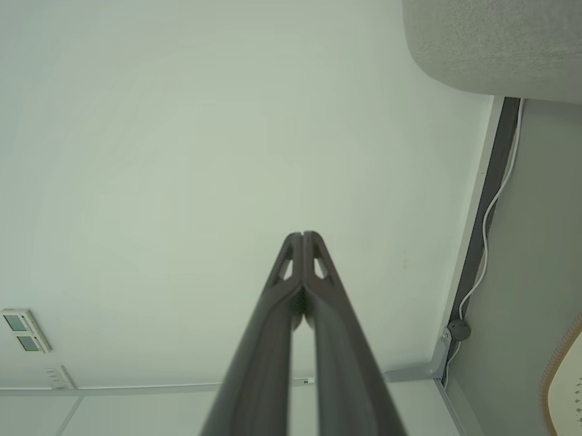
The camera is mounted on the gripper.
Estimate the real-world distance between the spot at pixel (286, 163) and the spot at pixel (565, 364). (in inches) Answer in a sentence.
I get 23 inches.

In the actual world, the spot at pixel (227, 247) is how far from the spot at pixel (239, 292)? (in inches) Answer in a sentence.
It comes to 6 inches.

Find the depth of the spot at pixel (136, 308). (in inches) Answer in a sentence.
The camera is 34 inches from the spot at pixel (136, 308).

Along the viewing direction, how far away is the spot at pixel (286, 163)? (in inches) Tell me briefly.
About 27 inches from the camera.

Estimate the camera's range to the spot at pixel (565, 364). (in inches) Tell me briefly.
Estimated at 16 inches.

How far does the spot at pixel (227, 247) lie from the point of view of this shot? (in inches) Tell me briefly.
31 inches.

